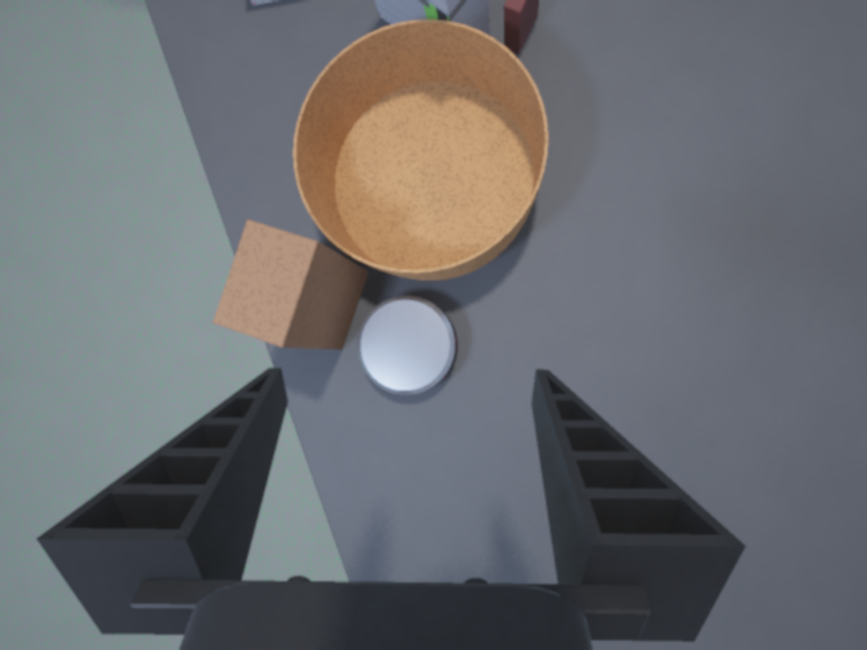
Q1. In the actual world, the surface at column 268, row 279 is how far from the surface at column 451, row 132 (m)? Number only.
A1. 0.23

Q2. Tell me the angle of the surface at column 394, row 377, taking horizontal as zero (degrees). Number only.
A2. 0

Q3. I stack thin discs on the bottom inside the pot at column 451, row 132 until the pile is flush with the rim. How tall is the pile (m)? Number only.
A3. 0.08

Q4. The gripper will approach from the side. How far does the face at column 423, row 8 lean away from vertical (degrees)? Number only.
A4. 0

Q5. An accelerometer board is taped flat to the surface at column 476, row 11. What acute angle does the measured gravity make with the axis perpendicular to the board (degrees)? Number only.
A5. 90

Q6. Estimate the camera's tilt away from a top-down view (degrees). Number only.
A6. 9

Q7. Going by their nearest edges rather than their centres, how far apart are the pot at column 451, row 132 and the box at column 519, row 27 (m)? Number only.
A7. 0.04

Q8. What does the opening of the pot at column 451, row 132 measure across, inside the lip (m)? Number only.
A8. 0.19

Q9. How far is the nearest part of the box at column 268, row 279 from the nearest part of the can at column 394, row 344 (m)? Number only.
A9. 0.02

